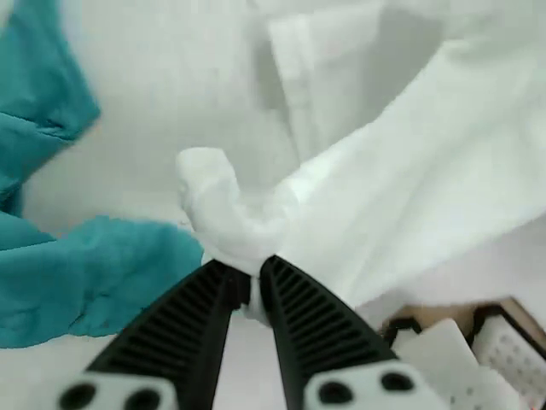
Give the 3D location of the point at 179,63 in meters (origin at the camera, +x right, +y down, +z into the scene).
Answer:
(-0.055, -0.084, 0.228)

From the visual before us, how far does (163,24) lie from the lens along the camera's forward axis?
0.23 metres

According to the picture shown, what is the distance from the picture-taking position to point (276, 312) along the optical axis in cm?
10.3

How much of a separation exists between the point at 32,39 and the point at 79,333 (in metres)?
0.18

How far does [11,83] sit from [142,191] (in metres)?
0.10

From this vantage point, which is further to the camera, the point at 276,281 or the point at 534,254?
the point at 534,254

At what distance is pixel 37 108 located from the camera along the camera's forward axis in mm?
235

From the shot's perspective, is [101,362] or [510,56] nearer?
[101,362]

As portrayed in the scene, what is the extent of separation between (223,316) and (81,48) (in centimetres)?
20.5

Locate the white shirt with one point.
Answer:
[409,170]

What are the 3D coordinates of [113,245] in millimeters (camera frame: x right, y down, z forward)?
(-97, 24, 235)

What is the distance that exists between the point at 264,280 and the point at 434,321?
6.96 inches

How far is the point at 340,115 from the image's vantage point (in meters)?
0.23

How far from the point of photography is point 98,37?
0.758 feet

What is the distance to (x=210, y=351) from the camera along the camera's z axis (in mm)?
91

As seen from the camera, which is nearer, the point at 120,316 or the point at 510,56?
the point at 510,56

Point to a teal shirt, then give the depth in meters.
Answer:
(60, 257), 0.219 meters

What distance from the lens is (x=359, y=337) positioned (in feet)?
0.29

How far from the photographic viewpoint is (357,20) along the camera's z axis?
21.1 centimetres
